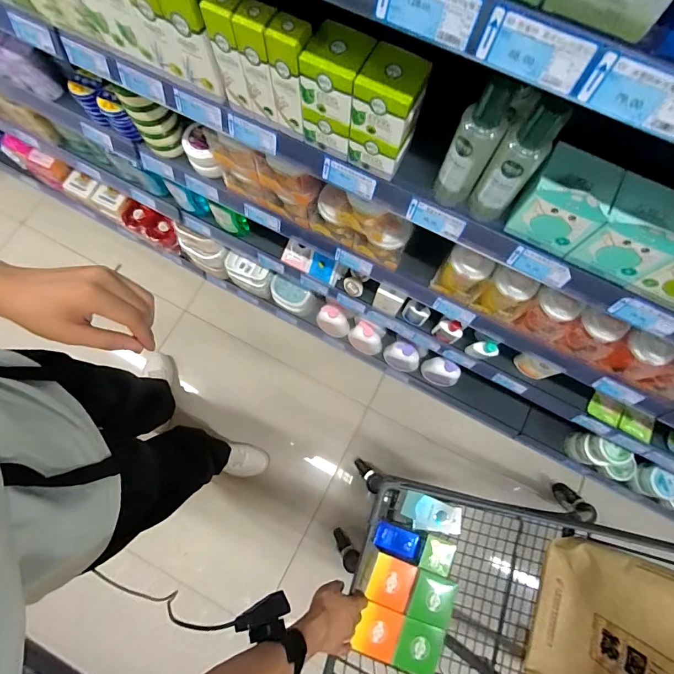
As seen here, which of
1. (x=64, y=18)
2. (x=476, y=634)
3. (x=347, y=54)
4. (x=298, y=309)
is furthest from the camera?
(x=298, y=309)

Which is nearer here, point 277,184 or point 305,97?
point 305,97

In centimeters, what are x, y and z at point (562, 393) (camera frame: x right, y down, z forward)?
(57.7, 14.5, 98.6)

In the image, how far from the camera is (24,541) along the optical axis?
413mm

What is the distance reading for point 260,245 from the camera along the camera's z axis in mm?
1061

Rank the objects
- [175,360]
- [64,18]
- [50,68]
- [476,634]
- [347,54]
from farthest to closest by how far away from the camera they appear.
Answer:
1. [175,360]
2. [476,634]
3. [50,68]
4. [64,18]
5. [347,54]

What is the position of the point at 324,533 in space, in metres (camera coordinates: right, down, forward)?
(-0.043, 0.681, 1.333)

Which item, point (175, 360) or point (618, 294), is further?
point (175, 360)

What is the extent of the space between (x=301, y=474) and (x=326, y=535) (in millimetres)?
224

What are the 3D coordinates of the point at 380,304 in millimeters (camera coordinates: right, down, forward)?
(112, -83, 986)

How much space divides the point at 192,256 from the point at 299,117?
89.9 cm

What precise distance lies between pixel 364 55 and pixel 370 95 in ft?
0.153

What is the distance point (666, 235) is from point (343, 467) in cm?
123.7

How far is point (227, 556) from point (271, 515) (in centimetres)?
19.0

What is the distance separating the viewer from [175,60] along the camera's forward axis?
0.533m

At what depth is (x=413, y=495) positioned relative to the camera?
0.822 metres

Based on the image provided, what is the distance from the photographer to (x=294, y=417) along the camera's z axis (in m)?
1.453

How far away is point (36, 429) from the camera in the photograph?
48.3 centimetres

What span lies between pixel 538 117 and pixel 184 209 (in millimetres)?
951

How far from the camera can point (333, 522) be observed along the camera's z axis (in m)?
1.349

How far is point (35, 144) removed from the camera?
1210mm

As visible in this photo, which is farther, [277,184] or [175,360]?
[175,360]

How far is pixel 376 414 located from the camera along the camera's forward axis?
1.453 metres
